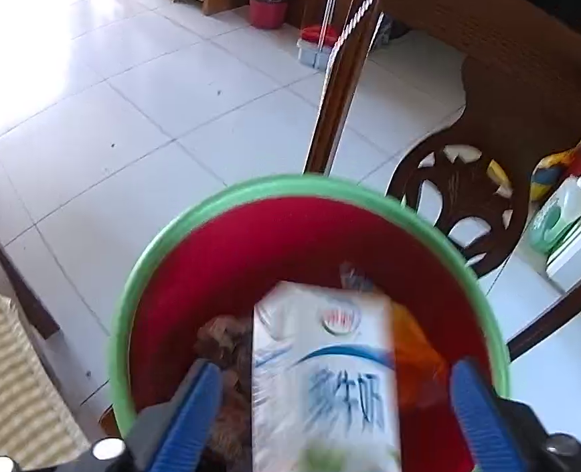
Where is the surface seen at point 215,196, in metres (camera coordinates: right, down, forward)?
(-0.050, -0.026, 0.269)

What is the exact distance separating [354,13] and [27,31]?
257.1cm

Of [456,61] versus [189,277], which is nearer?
[189,277]

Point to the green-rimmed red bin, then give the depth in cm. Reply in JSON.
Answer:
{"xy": [127, 321], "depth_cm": 21.3}

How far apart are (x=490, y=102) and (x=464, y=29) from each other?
0.079 metres

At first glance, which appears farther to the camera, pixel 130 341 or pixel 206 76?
pixel 206 76

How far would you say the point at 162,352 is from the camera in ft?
0.877

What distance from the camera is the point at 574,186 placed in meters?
1.222

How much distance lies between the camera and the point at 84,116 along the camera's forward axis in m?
1.509

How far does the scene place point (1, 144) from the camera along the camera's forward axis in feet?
4.492

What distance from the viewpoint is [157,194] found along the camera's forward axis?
1.303 m

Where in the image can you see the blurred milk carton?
[326, 422]

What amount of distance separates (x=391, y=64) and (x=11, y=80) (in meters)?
2.012

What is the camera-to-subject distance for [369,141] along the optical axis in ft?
5.266

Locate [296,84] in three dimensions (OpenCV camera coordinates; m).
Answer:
(0.014, -0.689, 1.783)

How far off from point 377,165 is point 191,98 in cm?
82.0

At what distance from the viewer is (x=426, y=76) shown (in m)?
2.034

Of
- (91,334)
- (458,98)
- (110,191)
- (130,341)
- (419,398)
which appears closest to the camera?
(130,341)

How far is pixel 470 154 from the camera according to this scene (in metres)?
0.410
